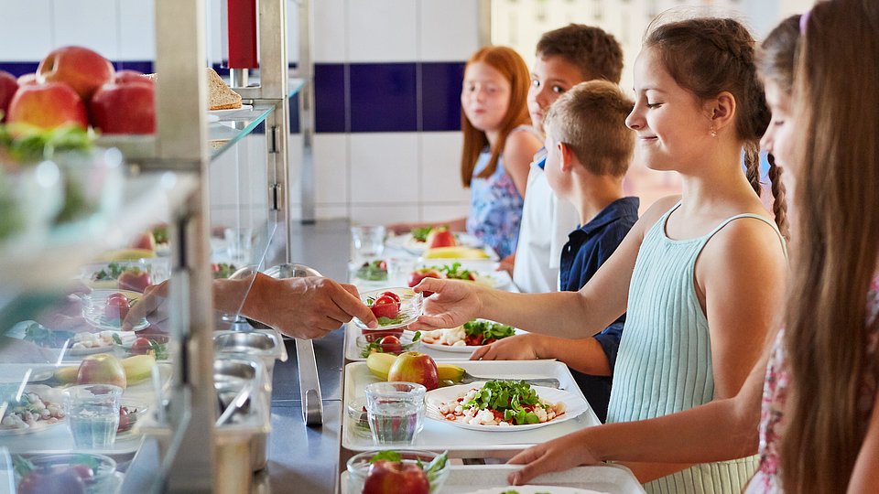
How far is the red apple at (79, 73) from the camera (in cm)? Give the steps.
Edge pixels: (47, 54), (108, 81)
True span: about 5.6 cm
Span in pixels = sqrt((108 - 47)^2 + (81 - 54)^2) = 67 px
Focal length: about 970 px
Distance = focal length * true span / span in pixels = 970 * 5.6 / 67 = 81.1 cm
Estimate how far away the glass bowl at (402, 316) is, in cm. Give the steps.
Edge pixels: (353, 320), (422, 314)
True span: about 12.9 cm
Span in pixels = sqrt((422 - 353)^2 + (320 - 314)^2) = 69 px
Distance = focal length * true span / span in pixels = 970 * 12.9 / 69 = 181.3 cm
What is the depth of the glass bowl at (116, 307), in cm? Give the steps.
Edge pixels: (82, 316), (146, 317)
True span: about 5.8 cm
Span in pixels = sqrt((146 - 82)^2 + (317 - 316)^2) = 64 px
Distance = focal length * true span / span in pixels = 970 * 5.8 / 64 = 87.9 cm
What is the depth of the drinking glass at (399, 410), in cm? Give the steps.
Edge pixels: (396, 381), (396, 445)
True span: about 9.8 cm
Span in pixels = 445 - 381 = 64 px
Distance = focal length * true span / span in pixels = 970 * 9.8 / 64 = 148.5 cm
